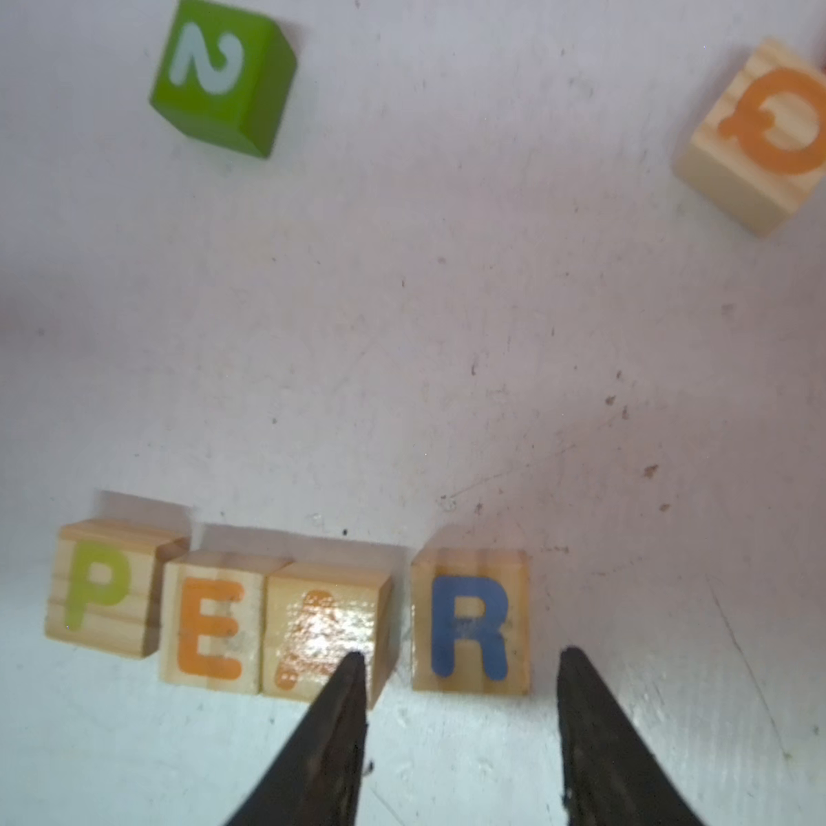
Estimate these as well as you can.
- To point the jaws dead-on at the block seen at (772, 135), how much should they move horizontally and vertically in the gripper frame?
- Needs 7.3 cm to the right and 9.4 cm up to point at the block seen at (772, 135).
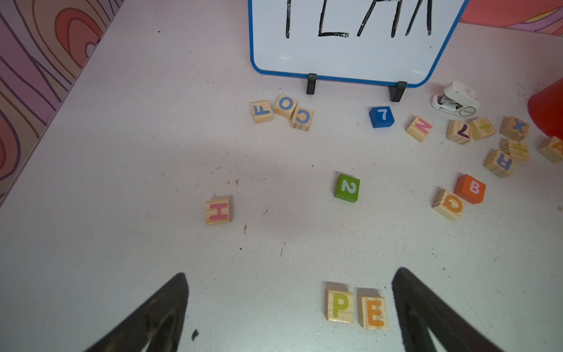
- To point the jaws dead-on at the white stapler, how much should they move horizontally and vertically in the gripper frame?
- Needs 29.2 cm to the right and 3.9 cm up to point at the white stapler.
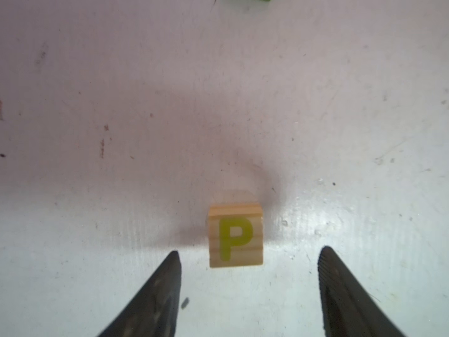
- To point the jaws dead-on at the block seen at (235, 222), how much should they move horizontally and vertically in the gripper frame?
- Needs 0.3 cm to the left and 0.2 cm up to point at the block seen at (235, 222).
